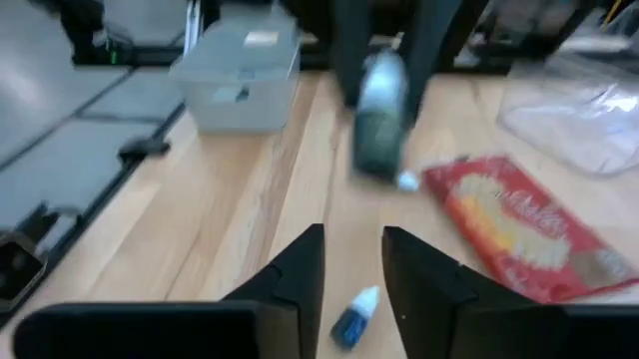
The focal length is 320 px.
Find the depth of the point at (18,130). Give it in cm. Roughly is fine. 202 cm
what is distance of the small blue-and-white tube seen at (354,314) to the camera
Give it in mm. 224 mm
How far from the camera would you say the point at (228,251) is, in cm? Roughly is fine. 29 cm
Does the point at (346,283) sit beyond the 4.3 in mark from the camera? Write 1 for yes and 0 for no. 1
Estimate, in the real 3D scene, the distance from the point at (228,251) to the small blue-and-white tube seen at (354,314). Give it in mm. 127 mm
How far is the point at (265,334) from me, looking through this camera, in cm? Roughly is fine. 4 cm
